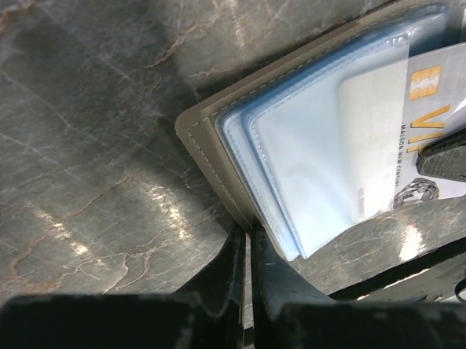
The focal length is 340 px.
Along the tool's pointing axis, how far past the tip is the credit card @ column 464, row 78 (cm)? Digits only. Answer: 1.3
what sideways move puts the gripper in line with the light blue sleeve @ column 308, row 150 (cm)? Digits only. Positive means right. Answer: 2.0
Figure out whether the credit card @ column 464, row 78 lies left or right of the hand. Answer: right
